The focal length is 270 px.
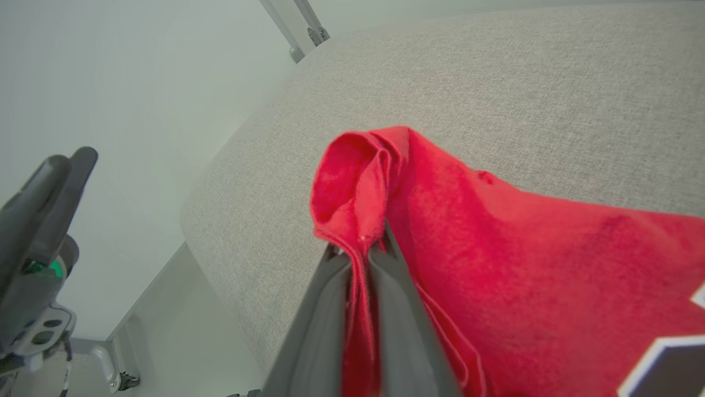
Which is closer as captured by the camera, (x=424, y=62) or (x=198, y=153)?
(x=424, y=62)

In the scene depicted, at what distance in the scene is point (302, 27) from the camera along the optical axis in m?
0.94

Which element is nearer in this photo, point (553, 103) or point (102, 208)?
point (553, 103)

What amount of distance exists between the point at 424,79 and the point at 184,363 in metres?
0.99

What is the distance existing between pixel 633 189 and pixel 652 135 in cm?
4.3

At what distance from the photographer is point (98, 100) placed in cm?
64.4

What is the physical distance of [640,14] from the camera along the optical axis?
0.22 meters

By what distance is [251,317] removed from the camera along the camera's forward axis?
256 millimetres

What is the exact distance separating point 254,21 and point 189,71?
0.805ft

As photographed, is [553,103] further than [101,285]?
No

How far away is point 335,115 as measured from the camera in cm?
33.5

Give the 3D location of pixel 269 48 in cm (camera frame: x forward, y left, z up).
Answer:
(85.5, 26.8, 46.2)

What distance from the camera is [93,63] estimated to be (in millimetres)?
612

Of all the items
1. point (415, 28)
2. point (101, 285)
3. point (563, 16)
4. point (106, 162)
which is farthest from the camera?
point (101, 285)

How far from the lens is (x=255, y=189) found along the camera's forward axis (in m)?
0.34

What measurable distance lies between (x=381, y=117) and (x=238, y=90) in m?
0.71

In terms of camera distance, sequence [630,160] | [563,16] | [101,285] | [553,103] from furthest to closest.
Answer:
[101,285] > [563,16] > [553,103] > [630,160]

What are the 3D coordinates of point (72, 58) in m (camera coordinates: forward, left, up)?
(0.586, 0.646, 0.313)

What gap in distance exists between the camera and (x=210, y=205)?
387 mm

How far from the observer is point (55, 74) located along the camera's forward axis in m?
0.58

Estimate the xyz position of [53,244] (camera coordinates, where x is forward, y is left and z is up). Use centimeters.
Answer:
(12.2, 14.3, -2.4)

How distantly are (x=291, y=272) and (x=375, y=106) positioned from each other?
19.7 cm

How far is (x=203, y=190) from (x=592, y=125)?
1.535ft
